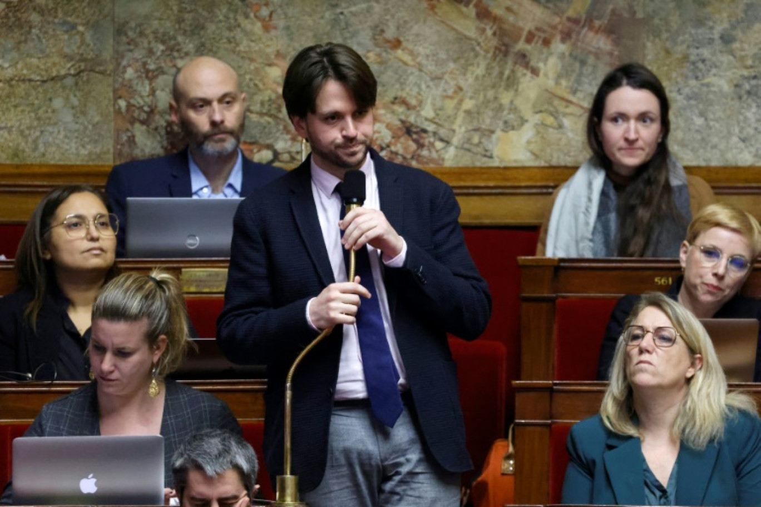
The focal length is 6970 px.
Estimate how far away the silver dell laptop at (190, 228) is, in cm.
1659.5
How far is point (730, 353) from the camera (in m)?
15.927
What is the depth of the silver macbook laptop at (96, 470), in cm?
1526.4
